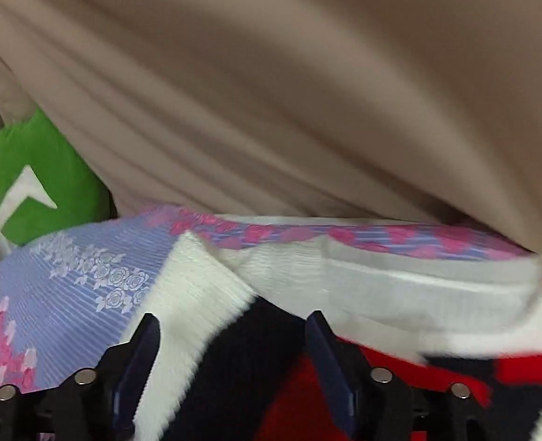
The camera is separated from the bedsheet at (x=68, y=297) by 10.1 in.
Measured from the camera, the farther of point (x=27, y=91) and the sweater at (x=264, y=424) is point (x=27, y=91).
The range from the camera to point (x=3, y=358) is 8.7 in.
